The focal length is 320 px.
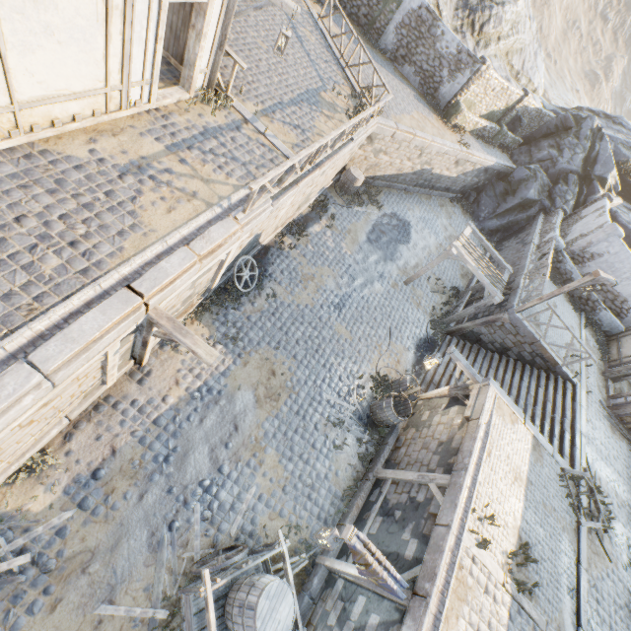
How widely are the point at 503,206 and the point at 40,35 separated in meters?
25.6

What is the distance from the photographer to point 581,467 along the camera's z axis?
1037 cm

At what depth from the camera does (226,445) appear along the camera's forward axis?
832 cm

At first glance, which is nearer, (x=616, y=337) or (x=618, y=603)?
(x=618, y=603)

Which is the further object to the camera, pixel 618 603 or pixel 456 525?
pixel 618 603

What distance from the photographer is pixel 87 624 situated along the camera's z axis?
5.81 metres

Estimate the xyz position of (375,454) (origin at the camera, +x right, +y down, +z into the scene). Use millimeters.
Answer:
(1956, 4542, 10344)

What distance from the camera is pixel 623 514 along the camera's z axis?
10578mm

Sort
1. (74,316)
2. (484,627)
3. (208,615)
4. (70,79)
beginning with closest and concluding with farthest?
(74,316) < (208,615) < (70,79) < (484,627)

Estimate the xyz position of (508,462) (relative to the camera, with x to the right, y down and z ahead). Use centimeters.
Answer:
(535, 409, 875)

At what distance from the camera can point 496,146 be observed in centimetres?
2367

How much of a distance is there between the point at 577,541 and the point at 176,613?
10373mm

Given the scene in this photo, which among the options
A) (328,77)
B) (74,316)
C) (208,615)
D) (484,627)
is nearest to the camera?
(74,316)

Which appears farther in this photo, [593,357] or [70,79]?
[593,357]

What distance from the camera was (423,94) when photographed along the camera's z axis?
1967 cm

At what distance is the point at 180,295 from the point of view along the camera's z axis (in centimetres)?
743

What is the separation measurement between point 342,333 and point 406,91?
619 inches

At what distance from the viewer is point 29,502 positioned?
6.09m

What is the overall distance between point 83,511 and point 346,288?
10.5m

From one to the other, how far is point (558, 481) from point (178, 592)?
1057cm

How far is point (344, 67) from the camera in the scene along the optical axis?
14.9 m

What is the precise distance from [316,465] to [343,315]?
5.58 m

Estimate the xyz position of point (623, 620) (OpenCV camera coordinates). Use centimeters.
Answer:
(813, 805, 832)
